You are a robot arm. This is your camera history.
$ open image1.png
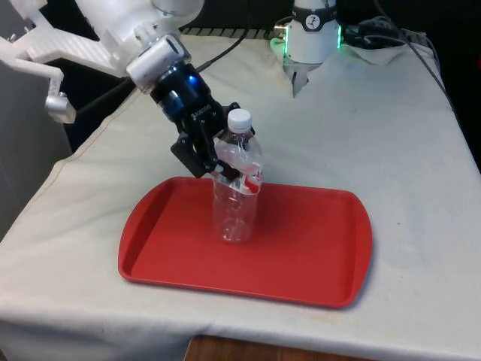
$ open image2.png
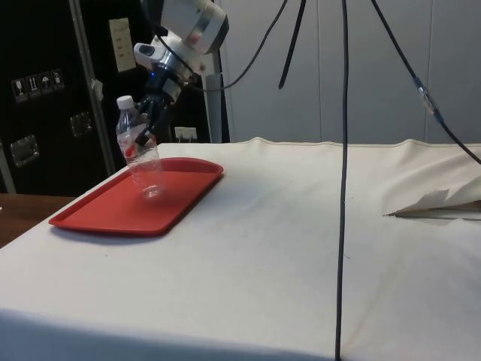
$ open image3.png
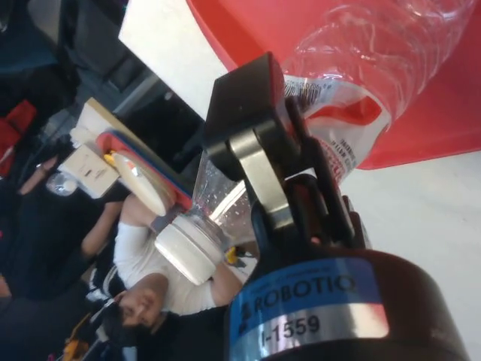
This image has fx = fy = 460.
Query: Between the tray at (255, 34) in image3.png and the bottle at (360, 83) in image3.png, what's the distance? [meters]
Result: 0.23
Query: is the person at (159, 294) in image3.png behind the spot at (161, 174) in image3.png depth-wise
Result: yes
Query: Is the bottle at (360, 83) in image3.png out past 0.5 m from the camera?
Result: no
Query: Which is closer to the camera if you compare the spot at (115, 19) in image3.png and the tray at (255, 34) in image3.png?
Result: tray at (255, 34) in image3.png
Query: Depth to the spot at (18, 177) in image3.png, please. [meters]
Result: 3.97
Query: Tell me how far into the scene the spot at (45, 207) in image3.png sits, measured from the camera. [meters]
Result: 2.09
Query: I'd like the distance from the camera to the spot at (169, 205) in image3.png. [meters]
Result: 1.28
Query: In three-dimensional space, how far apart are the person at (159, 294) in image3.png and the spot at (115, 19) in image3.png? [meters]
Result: 1.07
